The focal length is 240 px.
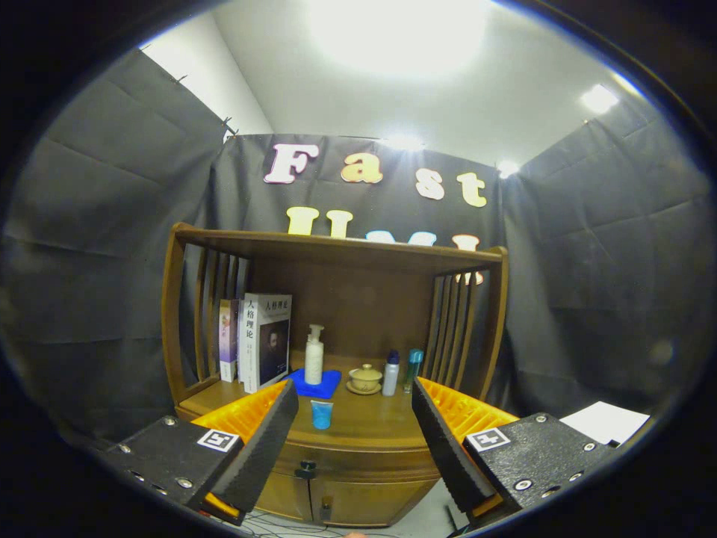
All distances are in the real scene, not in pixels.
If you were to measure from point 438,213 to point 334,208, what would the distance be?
1.782 feet

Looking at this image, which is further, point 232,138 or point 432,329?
point 232,138

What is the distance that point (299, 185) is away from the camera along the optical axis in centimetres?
117.8

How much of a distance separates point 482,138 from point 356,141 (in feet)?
5.904

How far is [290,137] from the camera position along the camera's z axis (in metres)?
1.252

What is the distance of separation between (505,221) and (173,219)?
1.748 m

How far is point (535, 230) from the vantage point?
1046 mm

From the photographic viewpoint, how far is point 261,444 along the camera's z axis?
0.069m

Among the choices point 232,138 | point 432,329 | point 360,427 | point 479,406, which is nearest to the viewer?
point 479,406

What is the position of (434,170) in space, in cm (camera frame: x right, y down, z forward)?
(44.9, -67.1, 129.6)

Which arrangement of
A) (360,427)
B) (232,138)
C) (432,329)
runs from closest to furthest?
(360,427)
(432,329)
(232,138)

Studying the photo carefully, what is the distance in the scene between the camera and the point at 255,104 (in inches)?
73.47

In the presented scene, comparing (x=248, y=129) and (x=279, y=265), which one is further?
(x=248, y=129)

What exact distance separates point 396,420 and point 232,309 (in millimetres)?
445

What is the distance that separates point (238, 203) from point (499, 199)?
1.520m

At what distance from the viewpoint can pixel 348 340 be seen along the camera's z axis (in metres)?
0.652

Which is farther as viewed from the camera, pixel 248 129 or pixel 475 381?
pixel 248 129

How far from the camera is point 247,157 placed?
115.6 centimetres

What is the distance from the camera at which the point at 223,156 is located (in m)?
1.112

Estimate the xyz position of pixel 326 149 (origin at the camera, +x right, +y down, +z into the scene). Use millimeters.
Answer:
(-179, -790, 1249)

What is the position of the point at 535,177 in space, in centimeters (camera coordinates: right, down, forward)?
(106.1, -64.3, 107.8)

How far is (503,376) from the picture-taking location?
987 millimetres

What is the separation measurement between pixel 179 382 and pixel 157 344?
0.606 m
